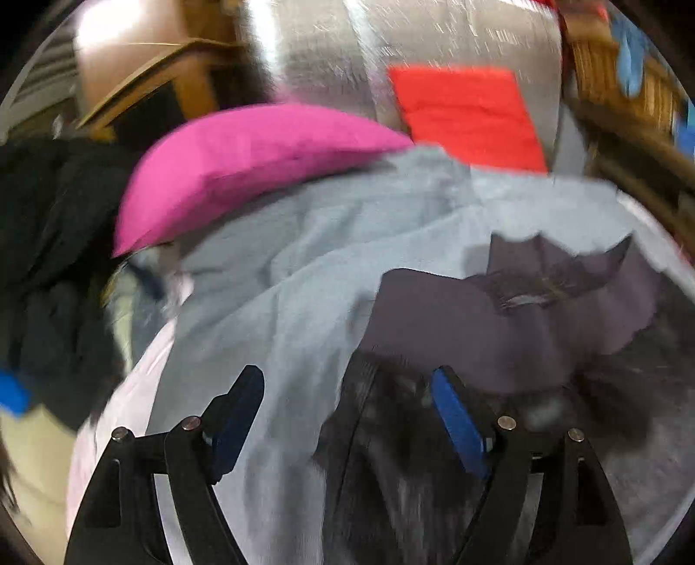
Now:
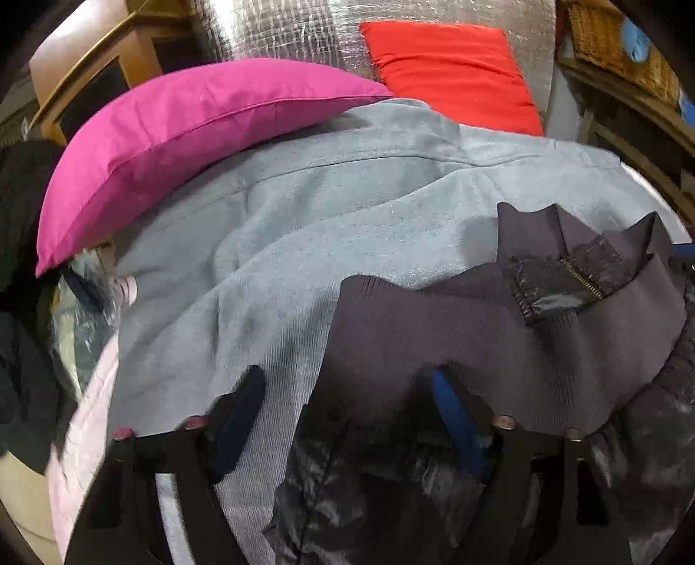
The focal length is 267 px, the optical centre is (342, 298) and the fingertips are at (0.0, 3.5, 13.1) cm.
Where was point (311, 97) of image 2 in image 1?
[356, 148]
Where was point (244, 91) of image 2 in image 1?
[308, 138]
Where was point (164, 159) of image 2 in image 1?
[244, 182]
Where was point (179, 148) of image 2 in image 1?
[256, 175]
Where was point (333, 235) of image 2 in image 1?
[367, 255]
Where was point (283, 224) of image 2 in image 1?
[329, 243]
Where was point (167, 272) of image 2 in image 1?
[224, 273]
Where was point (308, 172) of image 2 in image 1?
[350, 205]
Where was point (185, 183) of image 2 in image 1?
[249, 202]
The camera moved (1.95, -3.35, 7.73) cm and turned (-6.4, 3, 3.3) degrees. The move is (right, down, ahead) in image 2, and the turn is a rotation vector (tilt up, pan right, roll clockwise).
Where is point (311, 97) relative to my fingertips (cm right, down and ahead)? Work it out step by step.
In image 1: (356, 148)
Lens distortion: too large to triangulate
Depth by eye ≈ 21.7 cm
Right of the camera ≈ -3.2 cm
Down from the camera ≈ -20.7 cm
From the fingertips = (right, down, depth) − fingertips = (-3.2, -20.7, 21.7) − (0.0, 3.5, 13.1) = (-3.2, -24.2, 8.6) cm
Is that point where the fingertips would close? no
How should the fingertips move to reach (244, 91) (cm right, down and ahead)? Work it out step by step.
In image 1: (308, 138)
Lens distortion: too large to triangulate
Depth by eye ≈ 17.9 cm
Right of the camera ≈ -9.1 cm
Down from the camera ≈ -19.2 cm
From the fingertips = (right, down, depth) − fingertips = (-9.1, -19.2, 17.9) − (0.0, 3.5, 13.1) = (-9.1, -22.7, 4.8) cm
Is that point where the fingertips would close? no
